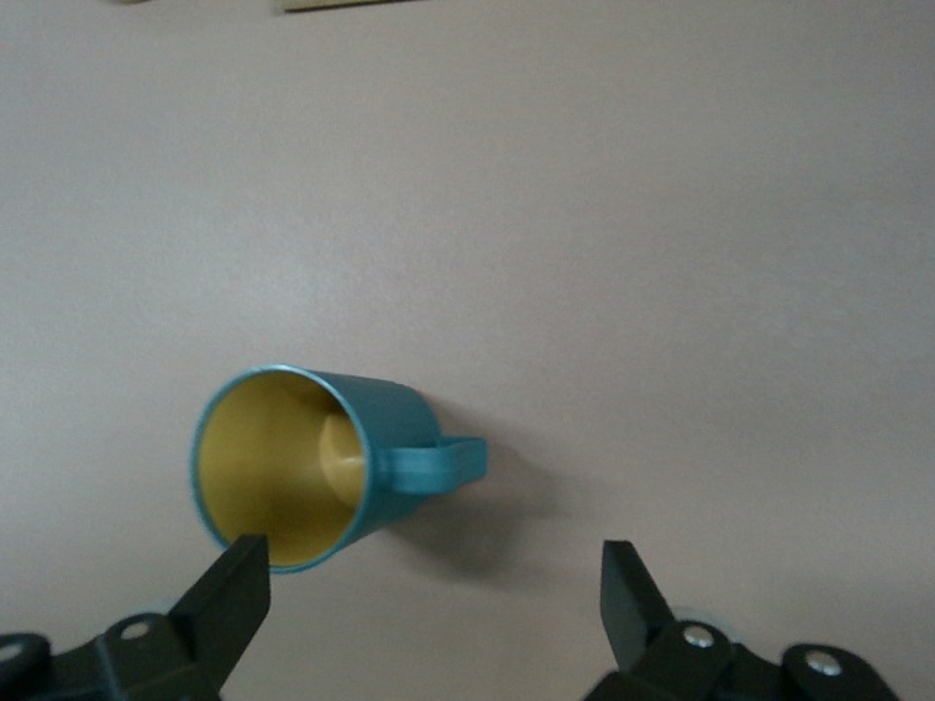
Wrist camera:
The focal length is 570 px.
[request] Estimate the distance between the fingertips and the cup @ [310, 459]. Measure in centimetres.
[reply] I'd put it at 15.2 centimeters.
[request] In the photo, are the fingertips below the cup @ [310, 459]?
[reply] Yes.
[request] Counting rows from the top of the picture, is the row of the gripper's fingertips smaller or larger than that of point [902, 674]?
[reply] The row number is smaller for the gripper's fingertips.
